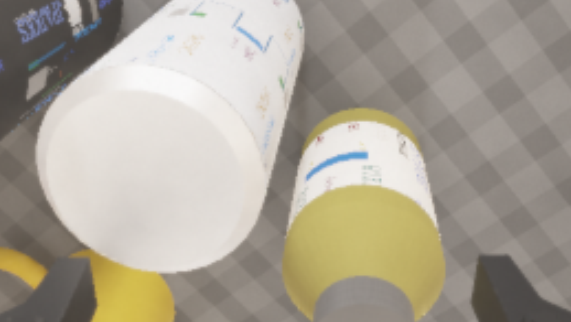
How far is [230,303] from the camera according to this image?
1.070 ft

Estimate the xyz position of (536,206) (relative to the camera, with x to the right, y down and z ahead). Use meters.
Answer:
(0.112, 0.020, 0.286)

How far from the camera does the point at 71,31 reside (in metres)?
0.213

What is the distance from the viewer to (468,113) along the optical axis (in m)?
0.271

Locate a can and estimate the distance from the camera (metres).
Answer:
(177, 126), 0.139 metres

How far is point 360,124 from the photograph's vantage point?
258mm

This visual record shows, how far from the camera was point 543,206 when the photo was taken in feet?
0.939

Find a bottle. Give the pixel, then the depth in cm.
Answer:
[362, 245], 19.3 cm

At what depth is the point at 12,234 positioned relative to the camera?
321mm

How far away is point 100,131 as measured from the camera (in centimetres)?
14.1

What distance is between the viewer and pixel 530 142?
0.899 feet
